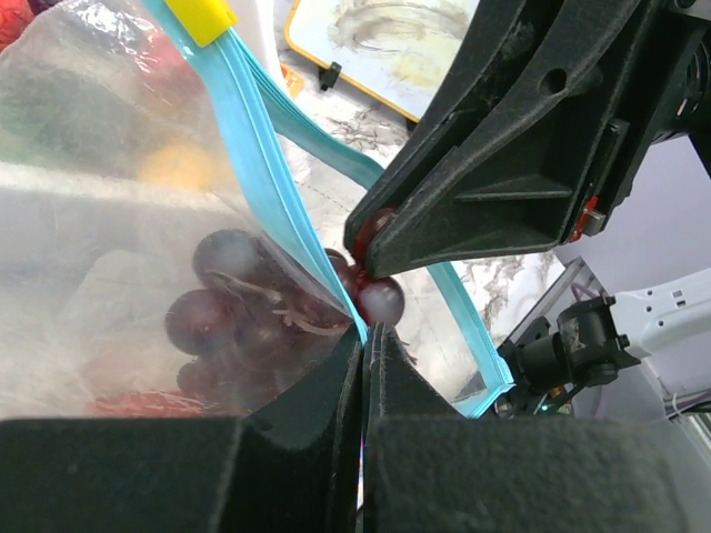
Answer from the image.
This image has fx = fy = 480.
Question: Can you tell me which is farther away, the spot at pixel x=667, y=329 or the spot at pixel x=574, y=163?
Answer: Between the spot at pixel x=667, y=329 and the spot at pixel x=574, y=163, the object deeper in the scene is the spot at pixel x=667, y=329.

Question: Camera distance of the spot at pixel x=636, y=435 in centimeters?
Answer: Relative to the camera, the spot at pixel x=636, y=435 sits at a depth of 3.2 centimetres.

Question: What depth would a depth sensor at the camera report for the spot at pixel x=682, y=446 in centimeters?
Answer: The spot at pixel x=682, y=446 is at a depth of 74.2 centimetres.

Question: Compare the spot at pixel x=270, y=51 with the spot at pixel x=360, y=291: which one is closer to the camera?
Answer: Comparing how far the spot at pixel x=270, y=51 and the spot at pixel x=360, y=291 are from the camera, the nearer is the spot at pixel x=360, y=291.

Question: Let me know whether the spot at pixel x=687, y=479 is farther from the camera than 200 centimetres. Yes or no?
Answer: No.

